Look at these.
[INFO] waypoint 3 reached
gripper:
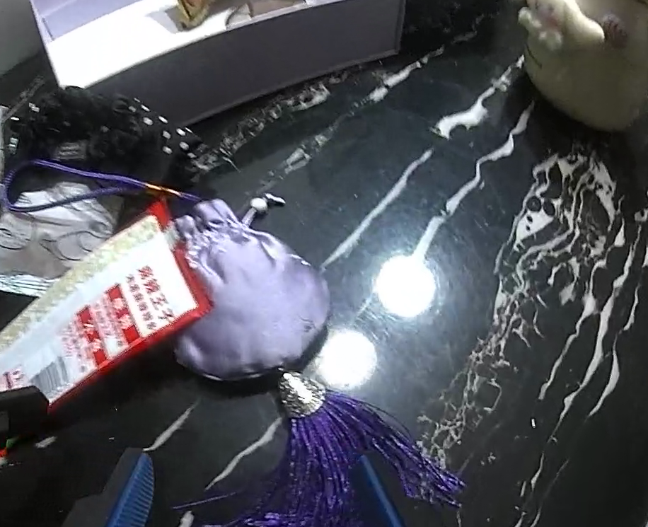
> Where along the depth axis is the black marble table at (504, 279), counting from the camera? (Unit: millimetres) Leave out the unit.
196
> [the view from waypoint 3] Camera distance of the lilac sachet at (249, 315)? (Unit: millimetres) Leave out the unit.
149
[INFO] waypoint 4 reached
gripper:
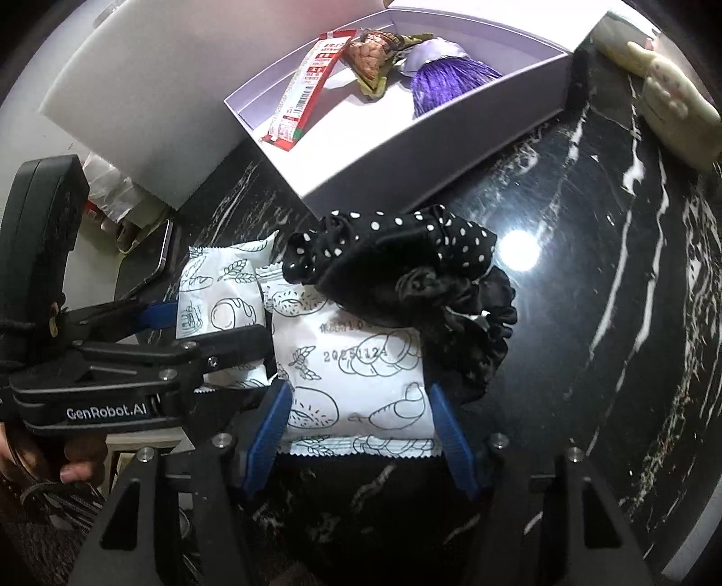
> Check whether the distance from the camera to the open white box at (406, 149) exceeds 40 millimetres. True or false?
True.
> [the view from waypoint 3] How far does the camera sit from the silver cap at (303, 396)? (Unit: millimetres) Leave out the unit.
159
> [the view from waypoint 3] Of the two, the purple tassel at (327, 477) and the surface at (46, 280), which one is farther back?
surface at (46, 280)
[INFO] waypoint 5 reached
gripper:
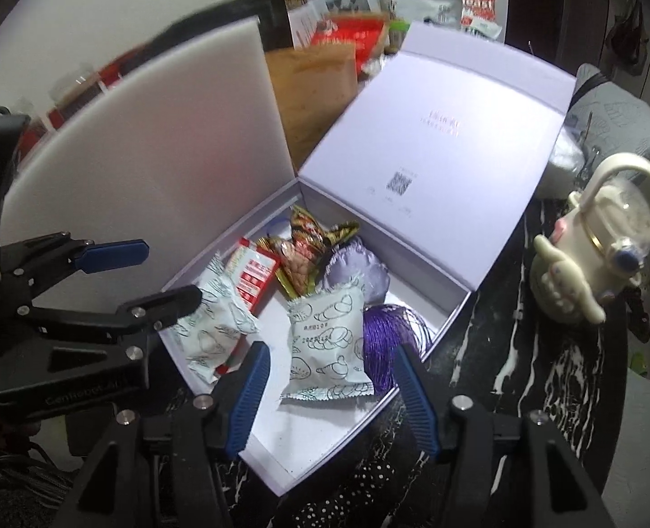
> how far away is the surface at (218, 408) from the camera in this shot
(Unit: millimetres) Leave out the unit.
72
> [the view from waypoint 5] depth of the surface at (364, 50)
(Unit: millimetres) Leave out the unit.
289
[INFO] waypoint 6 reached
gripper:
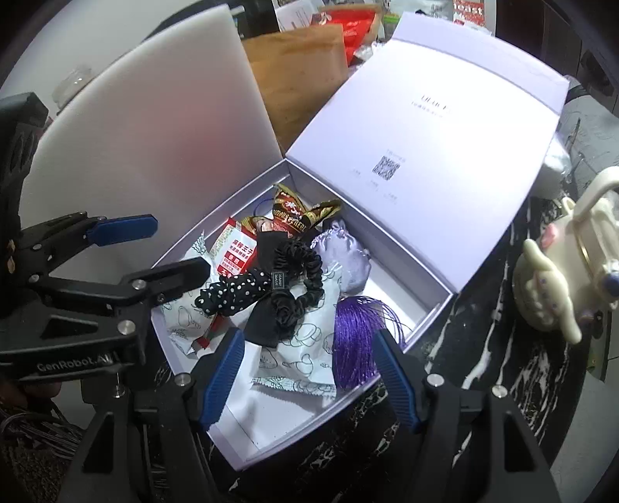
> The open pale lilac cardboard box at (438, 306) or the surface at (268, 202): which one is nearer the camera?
open pale lilac cardboard box at (438, 306)
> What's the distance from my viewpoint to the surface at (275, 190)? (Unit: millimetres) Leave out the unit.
263
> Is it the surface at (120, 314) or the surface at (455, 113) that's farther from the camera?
surface at (455, 113)
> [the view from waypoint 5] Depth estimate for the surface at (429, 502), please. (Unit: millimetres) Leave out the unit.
155
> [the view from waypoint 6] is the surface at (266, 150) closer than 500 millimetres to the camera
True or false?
True.
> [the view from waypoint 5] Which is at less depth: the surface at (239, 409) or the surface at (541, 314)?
surface at (239, 409)
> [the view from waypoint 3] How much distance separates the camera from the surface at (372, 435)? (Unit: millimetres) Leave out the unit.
155
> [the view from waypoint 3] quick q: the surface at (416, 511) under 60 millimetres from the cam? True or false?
False.
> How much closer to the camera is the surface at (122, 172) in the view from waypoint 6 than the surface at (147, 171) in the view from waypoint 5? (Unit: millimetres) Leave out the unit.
37
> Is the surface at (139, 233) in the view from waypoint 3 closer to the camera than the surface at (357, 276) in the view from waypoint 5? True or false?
True.
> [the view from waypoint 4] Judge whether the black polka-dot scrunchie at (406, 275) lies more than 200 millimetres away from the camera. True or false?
False.
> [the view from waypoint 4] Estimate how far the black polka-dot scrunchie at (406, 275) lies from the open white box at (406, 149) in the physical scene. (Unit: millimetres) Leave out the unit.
63
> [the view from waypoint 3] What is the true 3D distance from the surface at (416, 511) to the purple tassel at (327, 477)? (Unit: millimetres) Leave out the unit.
70
